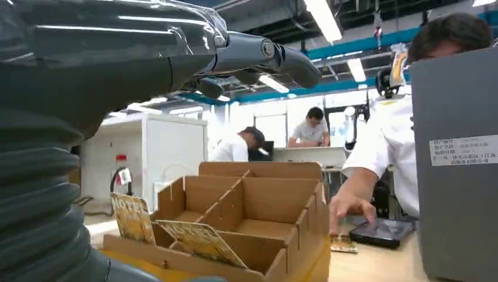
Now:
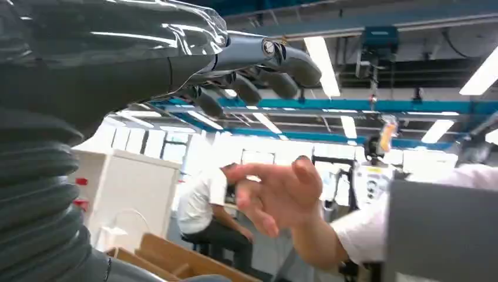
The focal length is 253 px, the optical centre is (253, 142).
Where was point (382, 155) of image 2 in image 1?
[397, 88]
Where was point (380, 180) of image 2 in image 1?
[398, 109]
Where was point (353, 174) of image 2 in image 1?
[369, 111]
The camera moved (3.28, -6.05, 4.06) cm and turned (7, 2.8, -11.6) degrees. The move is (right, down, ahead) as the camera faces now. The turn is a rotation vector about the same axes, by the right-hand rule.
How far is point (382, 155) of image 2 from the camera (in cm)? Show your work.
In image 1: (397, 88)
Lens distortion: small
Corrected for the turn = (397, 88) rotated by (-7, -2.8, 11.6) degrees = (384, 148)
Parallax in y = 148 - 155 = -7 px, too small to triangulate
Depth ≈ 171.2 cm
